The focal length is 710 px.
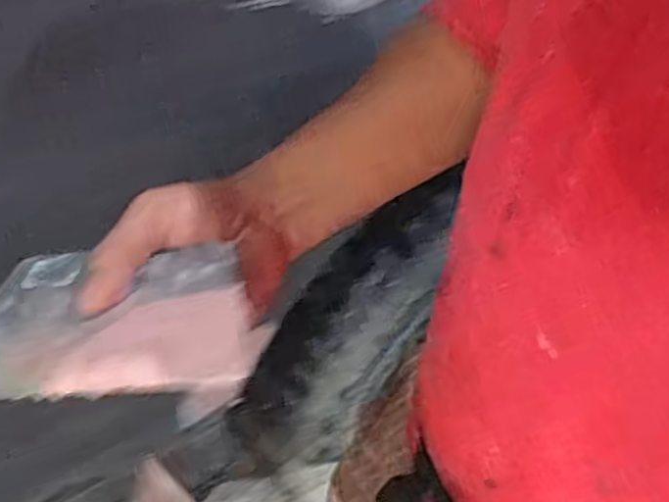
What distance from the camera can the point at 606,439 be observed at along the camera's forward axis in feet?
0.97

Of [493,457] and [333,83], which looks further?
[333,83]

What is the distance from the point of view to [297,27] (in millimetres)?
539

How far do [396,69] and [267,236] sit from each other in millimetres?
139

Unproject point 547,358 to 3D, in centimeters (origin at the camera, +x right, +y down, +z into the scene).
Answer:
(9.5, 4.8, 32.1)

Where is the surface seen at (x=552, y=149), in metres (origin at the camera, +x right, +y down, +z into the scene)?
(0.087, -0.041, 0.288)

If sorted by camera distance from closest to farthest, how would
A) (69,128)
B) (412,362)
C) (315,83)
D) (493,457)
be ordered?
1. (493,457)
2. (69,128)
3. (315,83)
4. (412,362)

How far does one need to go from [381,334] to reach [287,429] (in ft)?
0.73

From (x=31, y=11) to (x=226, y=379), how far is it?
0.915ft

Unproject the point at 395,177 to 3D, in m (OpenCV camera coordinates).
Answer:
(0.038, -0.046, 0.450)

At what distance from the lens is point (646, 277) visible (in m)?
0.26

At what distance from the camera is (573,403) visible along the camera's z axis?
1.023ft

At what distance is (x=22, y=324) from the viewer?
0.33m

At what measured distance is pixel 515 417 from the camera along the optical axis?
13.98 inches

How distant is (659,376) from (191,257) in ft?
0.71

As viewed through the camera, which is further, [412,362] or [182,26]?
[412,362]

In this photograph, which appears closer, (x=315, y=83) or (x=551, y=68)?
(x=551, y=68)

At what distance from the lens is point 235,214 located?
379 millimetres

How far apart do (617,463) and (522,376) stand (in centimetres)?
6.0

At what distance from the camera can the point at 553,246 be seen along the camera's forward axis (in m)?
0.30

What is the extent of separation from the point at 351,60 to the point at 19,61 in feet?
0.82

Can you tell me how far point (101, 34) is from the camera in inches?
17.96

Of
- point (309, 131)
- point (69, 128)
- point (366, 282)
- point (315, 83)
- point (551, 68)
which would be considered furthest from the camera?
point (366, 282)
